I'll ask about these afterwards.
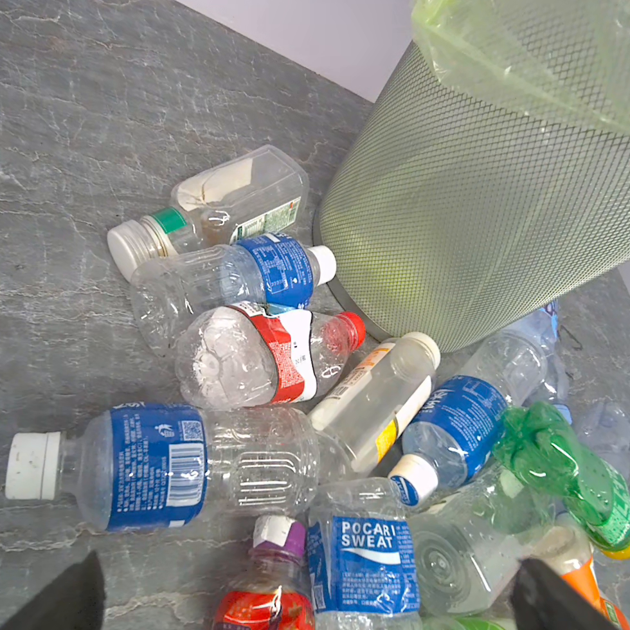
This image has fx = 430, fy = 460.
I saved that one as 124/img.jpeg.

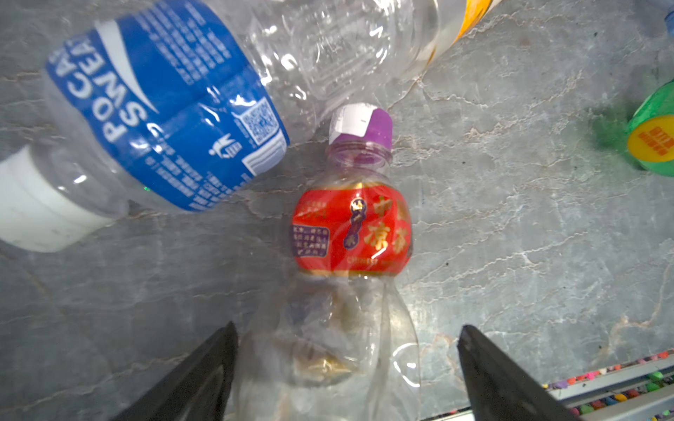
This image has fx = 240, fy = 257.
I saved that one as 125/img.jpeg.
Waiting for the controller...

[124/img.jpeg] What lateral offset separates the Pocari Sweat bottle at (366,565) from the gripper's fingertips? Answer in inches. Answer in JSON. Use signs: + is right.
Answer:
{"right_in": 1.7}
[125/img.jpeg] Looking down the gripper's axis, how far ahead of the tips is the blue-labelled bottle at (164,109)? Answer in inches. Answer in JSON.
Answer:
{"answer_in": 0.5}
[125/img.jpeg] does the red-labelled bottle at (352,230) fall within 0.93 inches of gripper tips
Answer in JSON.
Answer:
{"answer": false}
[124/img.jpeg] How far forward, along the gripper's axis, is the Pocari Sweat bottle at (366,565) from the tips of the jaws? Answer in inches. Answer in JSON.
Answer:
{"answer_in": 4.3}
